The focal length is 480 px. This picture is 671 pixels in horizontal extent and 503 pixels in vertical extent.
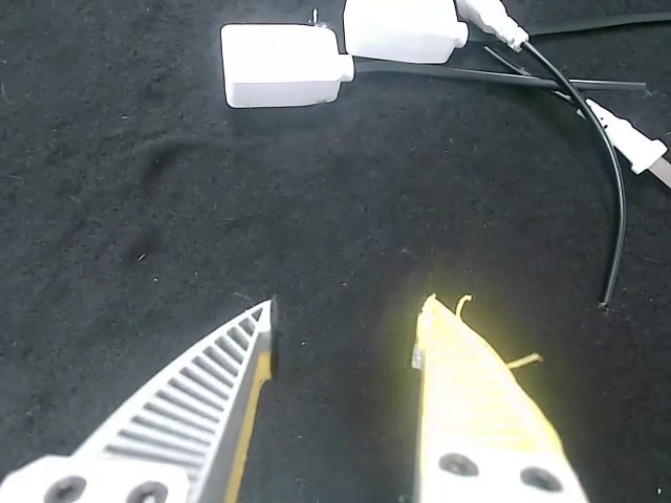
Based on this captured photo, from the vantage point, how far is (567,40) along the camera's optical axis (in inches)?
9.20

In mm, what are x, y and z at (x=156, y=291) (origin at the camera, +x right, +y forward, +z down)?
(-64, 183, 18)

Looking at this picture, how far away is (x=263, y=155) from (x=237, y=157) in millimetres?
11

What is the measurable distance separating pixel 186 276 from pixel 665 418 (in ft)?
0.628

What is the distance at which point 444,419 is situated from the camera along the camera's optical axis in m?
0.089

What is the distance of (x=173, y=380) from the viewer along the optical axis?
0.332 ft

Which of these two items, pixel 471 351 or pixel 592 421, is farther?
pixel 592 421

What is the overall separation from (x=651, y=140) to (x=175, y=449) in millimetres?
216

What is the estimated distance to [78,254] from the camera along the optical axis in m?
0.185

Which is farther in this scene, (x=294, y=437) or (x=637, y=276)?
(x=637, y=276)

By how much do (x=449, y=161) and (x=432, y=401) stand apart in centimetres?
13.6

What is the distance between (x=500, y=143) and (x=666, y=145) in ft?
0.259

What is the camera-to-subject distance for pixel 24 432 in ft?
0.543

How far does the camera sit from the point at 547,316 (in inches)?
7.48

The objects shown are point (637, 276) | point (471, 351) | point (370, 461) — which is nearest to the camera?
point (471, 351)

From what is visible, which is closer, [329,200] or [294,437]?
[294,437]

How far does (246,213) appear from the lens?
0.195 metres

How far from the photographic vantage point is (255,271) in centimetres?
18.8

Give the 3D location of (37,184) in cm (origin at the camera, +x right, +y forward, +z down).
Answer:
(-11.5, 19.3, -2.4)

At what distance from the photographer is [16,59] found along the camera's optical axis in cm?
21.0

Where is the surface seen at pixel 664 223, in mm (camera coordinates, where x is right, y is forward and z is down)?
(147, 206, -9)

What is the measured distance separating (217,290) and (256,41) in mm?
101

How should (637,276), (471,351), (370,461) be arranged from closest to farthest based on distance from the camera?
(471,351) < (370,461) < (637,276)
